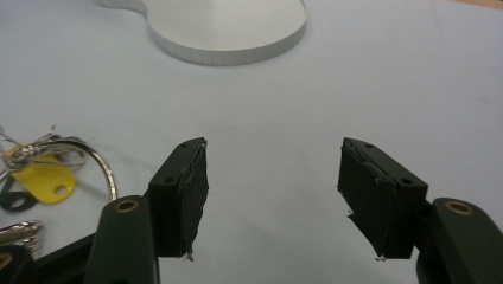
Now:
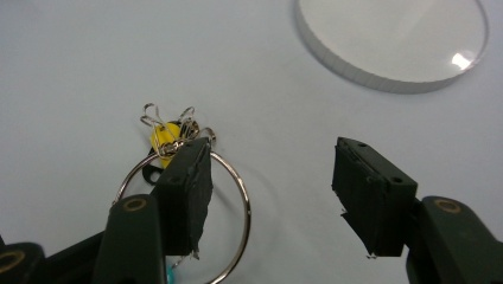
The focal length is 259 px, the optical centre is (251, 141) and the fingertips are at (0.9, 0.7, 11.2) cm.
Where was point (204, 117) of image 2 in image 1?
[68, 130]
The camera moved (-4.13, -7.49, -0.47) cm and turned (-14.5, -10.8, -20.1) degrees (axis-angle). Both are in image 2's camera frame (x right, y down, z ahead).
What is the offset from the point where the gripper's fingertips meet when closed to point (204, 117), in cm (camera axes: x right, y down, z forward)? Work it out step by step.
Match in image 1: (68, 130)
Lens distortion: small
With the camera's turn undone = (68, 130) rotated by (14.5, 10.8, 20.1) degrees = (148, 15)
Parallax in y = 15 − 117 = -102 px
Pixels from centre = 15 − 141 = -126 px
Depth = (focal length × move down − pixels from centre × move ahead) ÷ parallax = (259 × (-7.49) − (-126) × (-0.47)) ÷ (-102) = (-1939.91 − 59.22) ÷ (-102) = -1999.13 ÷ (-102) = 19.6 cm
Right of the camera = (x − centre x) × depth ÷ focal length = (204 − 251) × 19.6 ÷ 259 = -3.6 cm
Down from the camera = (y − centre y) × depth ÷ focal length = (117 − 141) × 19.6 ÷ 259 = -1.8 cm
From the fingertips = (right, down, depth) − fingertips = (-3.6, -1.8, 19.6) − (0.9, 0.7, 11.2) = (-4.5, -2.5, 8.4) cm
If I closed now, would that point be between the fingertips? no
